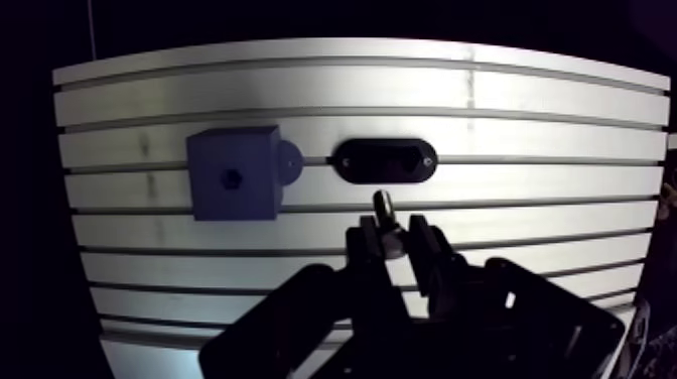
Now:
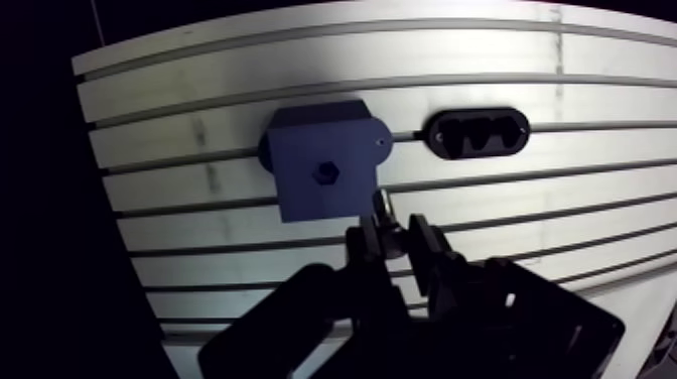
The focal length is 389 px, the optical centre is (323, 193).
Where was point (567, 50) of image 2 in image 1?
[479, 86]
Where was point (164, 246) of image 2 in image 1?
[108, 244]
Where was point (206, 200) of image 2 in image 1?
[145, 204]
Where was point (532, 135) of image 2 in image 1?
[440, 166]
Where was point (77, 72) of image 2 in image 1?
[55, 82]
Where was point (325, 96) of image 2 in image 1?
[248, 120]
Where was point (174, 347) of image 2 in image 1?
[111, 342]
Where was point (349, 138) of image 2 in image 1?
[250, 150]
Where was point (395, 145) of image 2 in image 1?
[305, 168]
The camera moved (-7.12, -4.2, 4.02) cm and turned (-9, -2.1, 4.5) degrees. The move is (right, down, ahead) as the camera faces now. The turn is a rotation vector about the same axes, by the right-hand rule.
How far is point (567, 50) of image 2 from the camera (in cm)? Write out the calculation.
Same point in image 1: (479, 86)
Lens distortion: too large to triangulate
Estimated depth ≈ 30.0 cm
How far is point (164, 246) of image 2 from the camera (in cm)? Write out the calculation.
Same point in image 1: (108, 244)
Lens distortion: too large to triangulate
Estimated depth ≈ 38.9 cm
